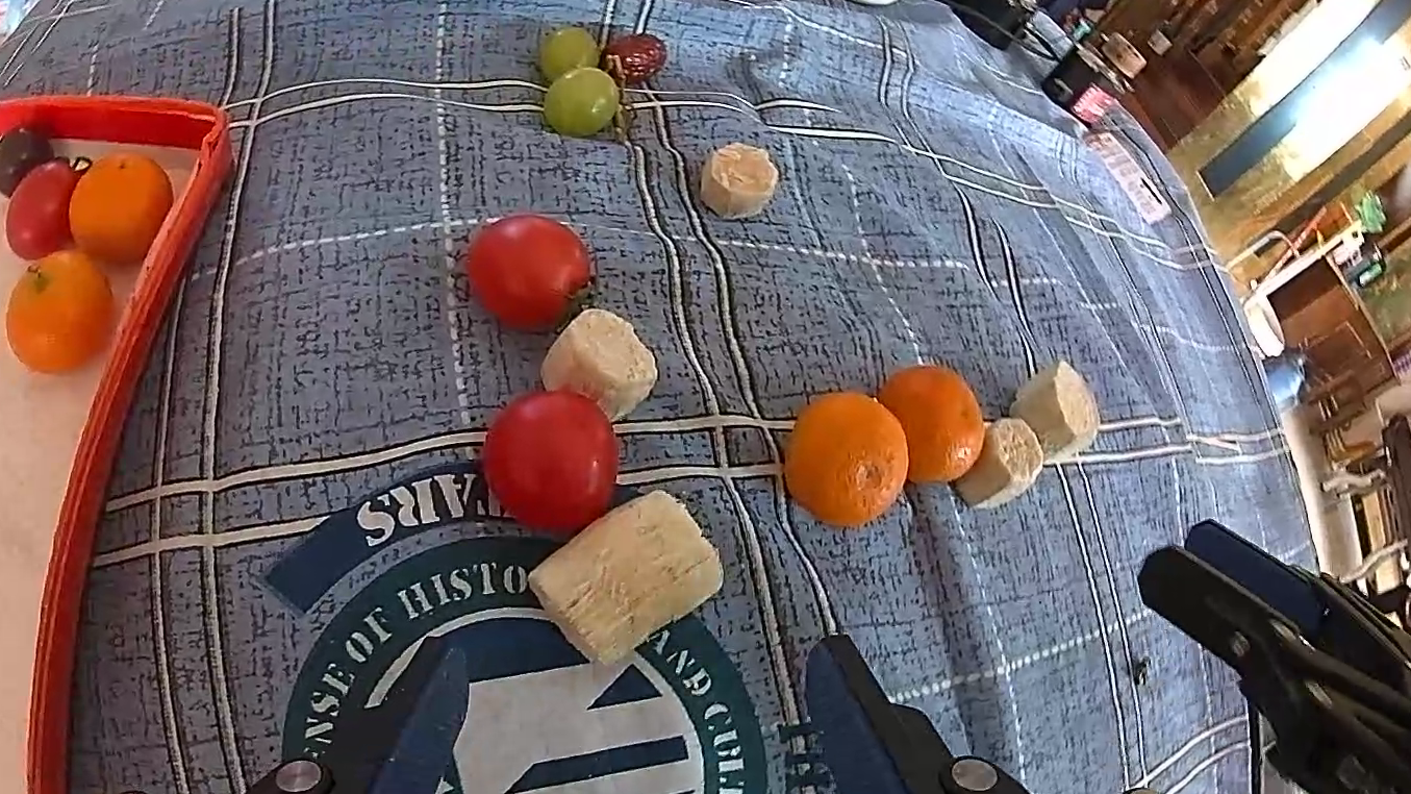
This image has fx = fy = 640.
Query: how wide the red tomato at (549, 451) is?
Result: 3.1 centimeters
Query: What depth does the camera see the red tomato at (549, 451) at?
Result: 14.1 centimeters
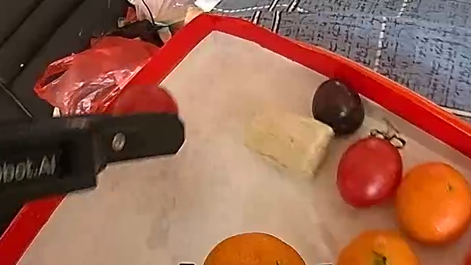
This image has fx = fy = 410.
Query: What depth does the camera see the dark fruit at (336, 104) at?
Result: 19.4 centimeters
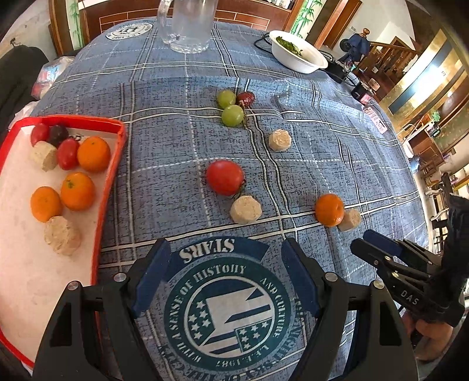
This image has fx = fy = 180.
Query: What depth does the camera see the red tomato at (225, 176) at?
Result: 15.6 centimeters
